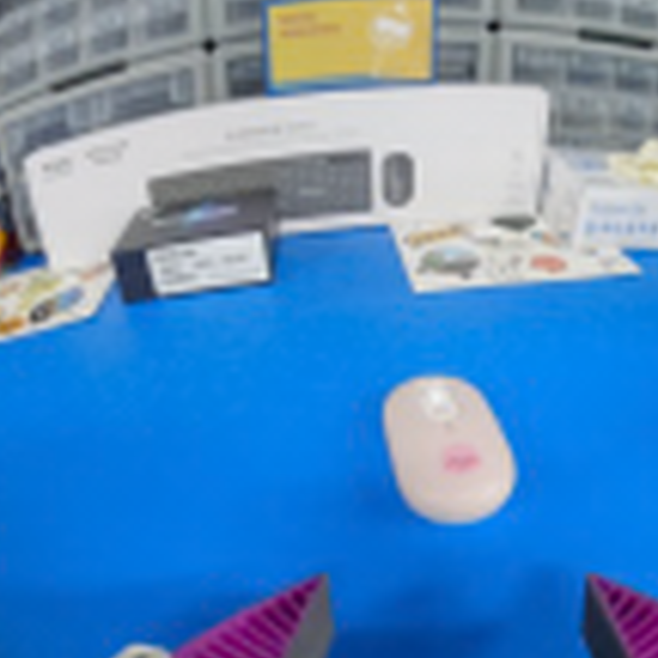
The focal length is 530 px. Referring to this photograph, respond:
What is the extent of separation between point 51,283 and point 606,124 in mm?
656

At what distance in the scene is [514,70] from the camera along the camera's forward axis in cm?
49.9

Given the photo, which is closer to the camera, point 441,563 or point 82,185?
point 441,563

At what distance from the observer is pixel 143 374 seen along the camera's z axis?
1.241ft

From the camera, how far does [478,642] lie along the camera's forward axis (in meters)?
0.19

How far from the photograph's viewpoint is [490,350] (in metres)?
0.35

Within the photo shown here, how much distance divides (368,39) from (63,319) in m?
0.37

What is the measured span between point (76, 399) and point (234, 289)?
16.8 centimetres

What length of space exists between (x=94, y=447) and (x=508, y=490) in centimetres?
25.8

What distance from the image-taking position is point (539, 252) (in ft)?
1.52

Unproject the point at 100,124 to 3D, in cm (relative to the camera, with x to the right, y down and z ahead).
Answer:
(-26.6, -22.7, 52.3)

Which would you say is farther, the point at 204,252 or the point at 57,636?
the point at 204,252

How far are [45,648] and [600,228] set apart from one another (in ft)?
1.77

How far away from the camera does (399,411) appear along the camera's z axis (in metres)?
0.28

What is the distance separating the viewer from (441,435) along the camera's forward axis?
9.91 inches

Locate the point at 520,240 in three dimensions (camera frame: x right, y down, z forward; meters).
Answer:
(0.182, -0.088, 0.488)

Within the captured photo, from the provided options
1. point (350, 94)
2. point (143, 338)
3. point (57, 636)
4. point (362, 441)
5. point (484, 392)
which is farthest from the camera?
point (350, 94)

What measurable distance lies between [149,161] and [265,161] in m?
0.12

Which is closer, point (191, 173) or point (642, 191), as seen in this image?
point (642, 191)

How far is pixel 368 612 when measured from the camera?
212 mm

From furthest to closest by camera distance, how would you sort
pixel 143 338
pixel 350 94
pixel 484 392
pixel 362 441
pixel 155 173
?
pixel 155 173
pixel 350 94
pixel 143 338
pixel 484 392
pixel 362 441

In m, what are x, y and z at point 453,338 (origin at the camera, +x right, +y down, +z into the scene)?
(0.087, 0.006, 0.369)

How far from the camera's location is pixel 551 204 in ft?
1.63
